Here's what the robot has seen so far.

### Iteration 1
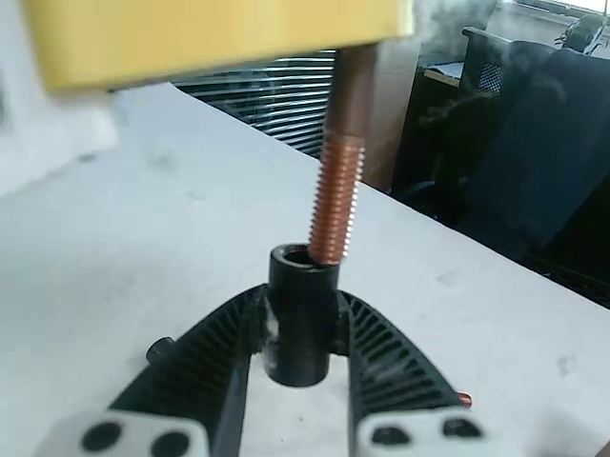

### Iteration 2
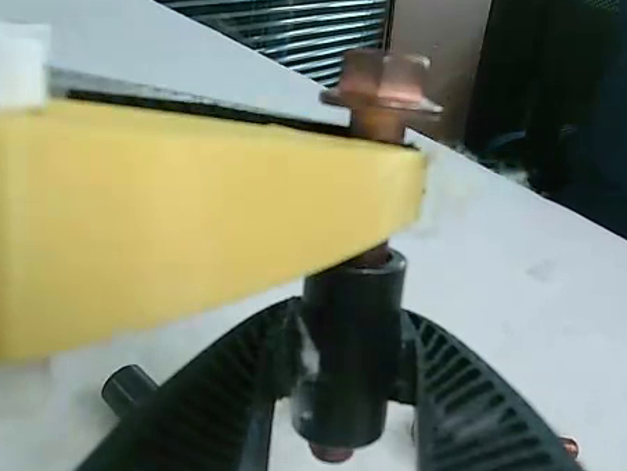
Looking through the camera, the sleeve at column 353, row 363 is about 11.9 centimeters away.
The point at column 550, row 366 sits 30.9 centimeters from the camera.
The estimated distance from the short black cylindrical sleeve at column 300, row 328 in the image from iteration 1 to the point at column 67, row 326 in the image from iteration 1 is 20.3 centimeters.
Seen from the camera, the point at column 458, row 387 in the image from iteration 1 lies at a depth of 28.2 centimeters.
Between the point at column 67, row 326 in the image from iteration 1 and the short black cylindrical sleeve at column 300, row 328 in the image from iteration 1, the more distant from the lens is the point at column 67, row 326 in the image from iteration 1.
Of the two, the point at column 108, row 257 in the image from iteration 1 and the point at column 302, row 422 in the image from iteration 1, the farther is the point at column 108, row 257 in the image from iteration 1.
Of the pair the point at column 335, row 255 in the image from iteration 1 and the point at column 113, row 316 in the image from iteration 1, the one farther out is the point at column 113, row 316 in the image from iteration 1.
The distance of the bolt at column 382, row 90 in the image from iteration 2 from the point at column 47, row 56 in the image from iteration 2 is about 48.8 centimeters.
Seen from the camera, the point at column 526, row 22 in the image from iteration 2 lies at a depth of 145.0 centimeters.
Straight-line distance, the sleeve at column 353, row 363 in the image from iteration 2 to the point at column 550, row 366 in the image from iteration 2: 22.4 centimeters.
